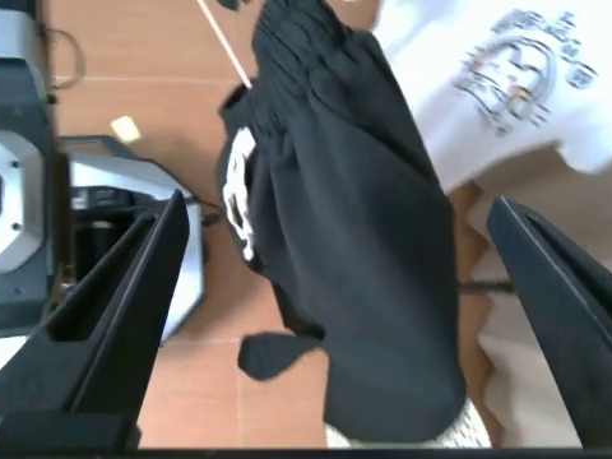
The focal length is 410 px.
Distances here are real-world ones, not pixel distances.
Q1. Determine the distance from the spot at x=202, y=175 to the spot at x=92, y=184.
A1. 0.35 m

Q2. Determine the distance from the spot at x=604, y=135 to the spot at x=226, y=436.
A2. 1.17 m

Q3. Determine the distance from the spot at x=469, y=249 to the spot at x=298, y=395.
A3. 0.73 m

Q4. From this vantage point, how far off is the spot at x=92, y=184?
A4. 1.02 m

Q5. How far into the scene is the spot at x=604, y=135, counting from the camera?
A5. 0.56 m

